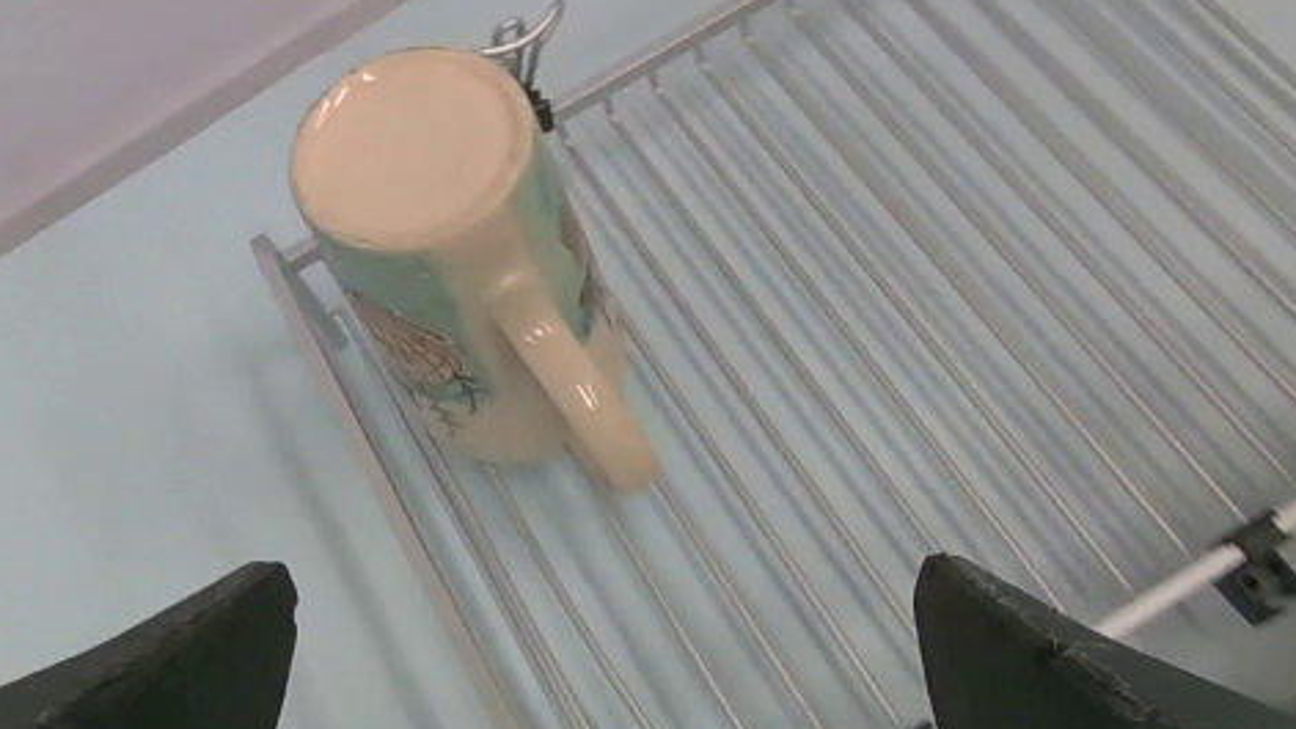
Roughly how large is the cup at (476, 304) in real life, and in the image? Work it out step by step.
True span ≈ 15.2 cm
Opposite edges: (374, 62), (541, 457)
Apparent span = √((541 − 374)² + (457 − 62)²) = 429 px
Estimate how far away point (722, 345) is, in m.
0.473
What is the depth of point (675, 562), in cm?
44.0
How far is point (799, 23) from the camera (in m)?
0.527
